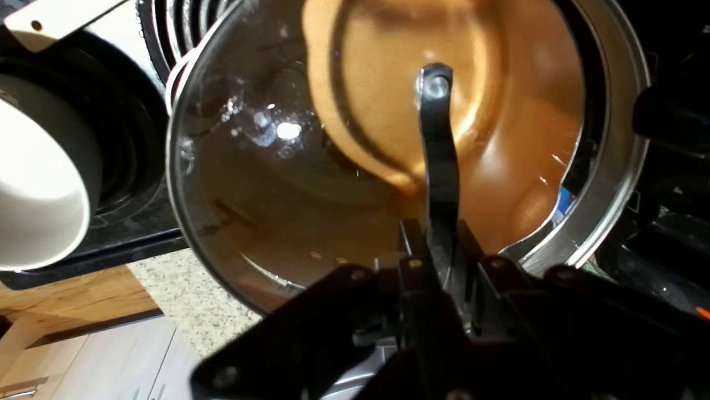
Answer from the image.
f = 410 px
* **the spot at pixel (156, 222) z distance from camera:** 16.3in
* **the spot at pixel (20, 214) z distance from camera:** 13.9in
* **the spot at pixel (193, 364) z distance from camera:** 57.4in
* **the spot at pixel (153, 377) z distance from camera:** 57.0in
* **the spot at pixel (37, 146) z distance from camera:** 13.7in
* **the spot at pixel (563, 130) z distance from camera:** 8.2in
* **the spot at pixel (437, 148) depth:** 5.6in
